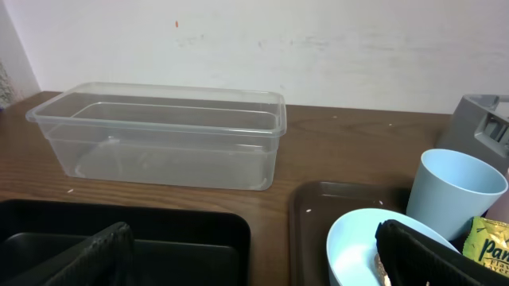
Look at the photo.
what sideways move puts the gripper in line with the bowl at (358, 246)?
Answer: 10.8 centimeters to the right
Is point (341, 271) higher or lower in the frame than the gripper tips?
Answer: Lower
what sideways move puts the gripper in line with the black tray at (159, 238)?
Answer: 10.3 centimeters to the left
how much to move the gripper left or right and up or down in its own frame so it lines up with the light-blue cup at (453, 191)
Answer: 19.1 centimeters to the right and 7.8 centimeters down
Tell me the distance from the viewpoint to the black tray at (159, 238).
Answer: About 27.6 centimeters
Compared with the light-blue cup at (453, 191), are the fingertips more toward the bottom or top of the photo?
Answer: Bottom
